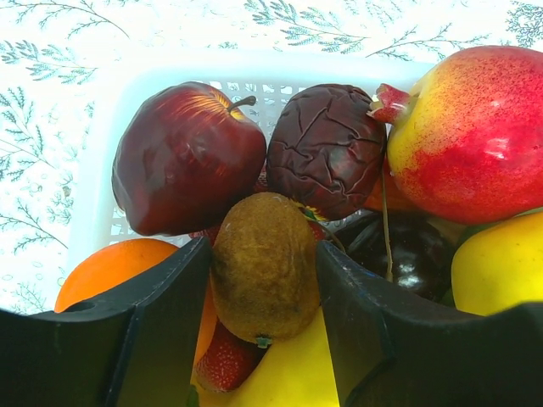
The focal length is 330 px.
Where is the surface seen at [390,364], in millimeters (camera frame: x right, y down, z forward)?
(25, 31, 65)

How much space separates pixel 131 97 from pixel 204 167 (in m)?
0.070

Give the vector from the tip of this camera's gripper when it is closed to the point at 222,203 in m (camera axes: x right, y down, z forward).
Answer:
(-0.020, -0.020, 0.021)

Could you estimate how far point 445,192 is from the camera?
0.131 meters

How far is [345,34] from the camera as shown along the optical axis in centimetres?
27.8

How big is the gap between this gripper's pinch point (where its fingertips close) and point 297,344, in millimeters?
50

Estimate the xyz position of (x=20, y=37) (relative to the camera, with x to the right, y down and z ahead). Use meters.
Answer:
(-0.228, -0.158, 0.307)

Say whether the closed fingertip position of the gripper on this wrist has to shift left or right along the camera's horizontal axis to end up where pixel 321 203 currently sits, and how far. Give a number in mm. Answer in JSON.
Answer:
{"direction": "right", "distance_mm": 28}

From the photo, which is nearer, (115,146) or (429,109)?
(429,109)

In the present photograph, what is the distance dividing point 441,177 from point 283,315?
83 mm

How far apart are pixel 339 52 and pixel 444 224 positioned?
0.169 meters

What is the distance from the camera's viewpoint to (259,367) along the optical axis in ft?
0.567

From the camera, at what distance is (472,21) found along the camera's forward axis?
0.270m

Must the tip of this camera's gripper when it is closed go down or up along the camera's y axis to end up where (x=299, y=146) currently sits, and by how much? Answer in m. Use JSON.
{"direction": "up", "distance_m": 0.046}

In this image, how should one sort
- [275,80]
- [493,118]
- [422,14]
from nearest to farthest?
1. [493,118]
2. [275,80]
3. [422,14]

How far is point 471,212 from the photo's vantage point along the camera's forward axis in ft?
0.434

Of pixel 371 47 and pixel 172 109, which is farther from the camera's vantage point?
pixel 371 47

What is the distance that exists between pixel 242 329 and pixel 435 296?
0.114 metres

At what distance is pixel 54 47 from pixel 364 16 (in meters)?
0.280

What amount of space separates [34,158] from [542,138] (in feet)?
1.190

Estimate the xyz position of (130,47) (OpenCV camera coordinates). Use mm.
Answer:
(-121, -144, 296)

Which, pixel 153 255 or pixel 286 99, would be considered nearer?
pixel 153 255

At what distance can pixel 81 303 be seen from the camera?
7.7cm

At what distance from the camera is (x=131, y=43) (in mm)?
296

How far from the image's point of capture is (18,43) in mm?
308

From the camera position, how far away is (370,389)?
0.254 ft

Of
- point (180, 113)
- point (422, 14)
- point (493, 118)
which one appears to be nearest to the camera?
point (493, 118)
